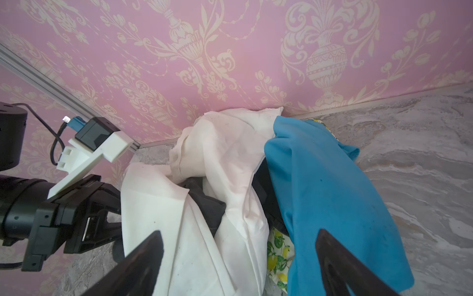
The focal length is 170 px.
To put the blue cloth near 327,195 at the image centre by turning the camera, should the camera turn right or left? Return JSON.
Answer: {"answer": "right"}
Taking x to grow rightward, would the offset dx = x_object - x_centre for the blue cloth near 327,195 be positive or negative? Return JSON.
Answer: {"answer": "positive"}
